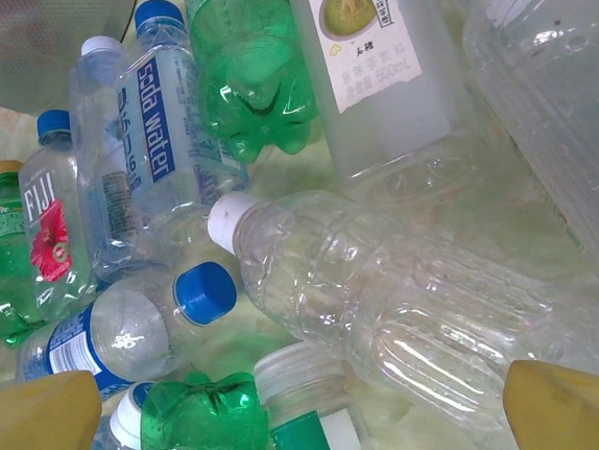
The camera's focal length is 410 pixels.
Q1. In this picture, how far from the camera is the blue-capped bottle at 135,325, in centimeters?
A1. 21.1 cm

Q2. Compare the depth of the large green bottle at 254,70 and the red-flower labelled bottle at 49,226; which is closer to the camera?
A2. the large green bottle

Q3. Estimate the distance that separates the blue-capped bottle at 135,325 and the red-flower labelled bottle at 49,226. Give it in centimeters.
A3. 10.7 cm

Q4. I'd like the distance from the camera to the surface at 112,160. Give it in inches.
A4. 9.6 in

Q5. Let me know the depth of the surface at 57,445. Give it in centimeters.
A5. 8.0 cm

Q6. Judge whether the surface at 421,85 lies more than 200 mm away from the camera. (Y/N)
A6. N

